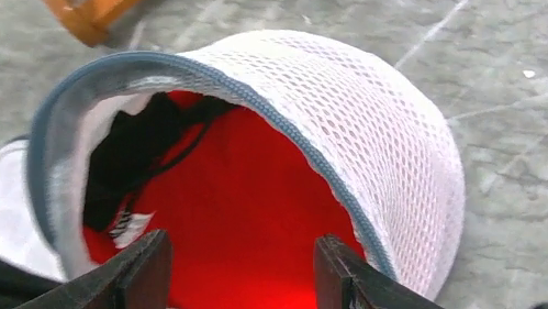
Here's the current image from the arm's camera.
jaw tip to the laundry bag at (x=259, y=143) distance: 90 mm
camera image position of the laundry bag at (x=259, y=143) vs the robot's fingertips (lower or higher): higher
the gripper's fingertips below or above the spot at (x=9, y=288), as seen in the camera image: above
